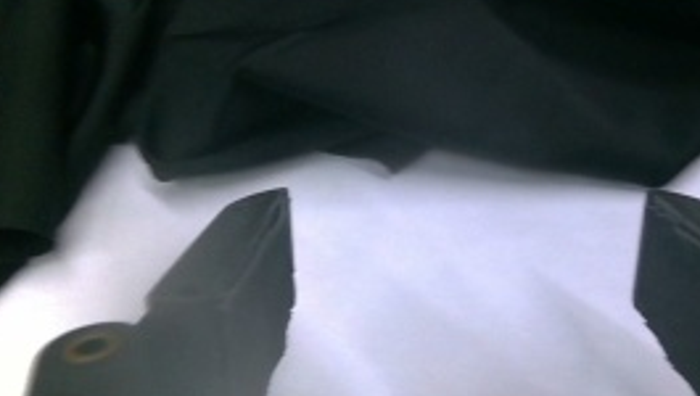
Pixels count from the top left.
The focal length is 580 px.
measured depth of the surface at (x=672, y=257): 7.7 cm
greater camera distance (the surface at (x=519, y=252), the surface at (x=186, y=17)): The surface at (x=186, y=17)
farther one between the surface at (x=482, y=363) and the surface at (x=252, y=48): The surface at (x=252, y=48)
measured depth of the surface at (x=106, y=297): 13.6 cm
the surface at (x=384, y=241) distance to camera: 13.7 cm
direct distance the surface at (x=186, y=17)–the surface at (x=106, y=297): 7.6 cm
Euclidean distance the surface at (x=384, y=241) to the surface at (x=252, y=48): 6.3 cm
